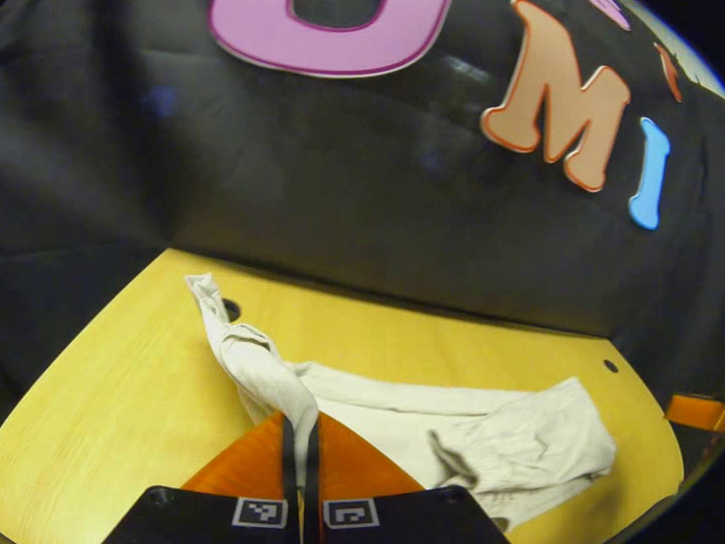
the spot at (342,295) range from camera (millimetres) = 492
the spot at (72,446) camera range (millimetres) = 130
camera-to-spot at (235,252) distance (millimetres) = 451
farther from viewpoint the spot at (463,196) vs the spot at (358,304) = spot at (358,304)
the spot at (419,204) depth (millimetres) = 417
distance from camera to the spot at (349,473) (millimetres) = 82
